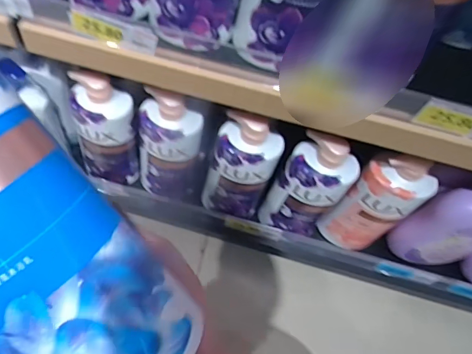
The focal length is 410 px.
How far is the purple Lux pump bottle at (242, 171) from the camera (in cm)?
63.2
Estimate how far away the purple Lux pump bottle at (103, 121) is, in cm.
65.2
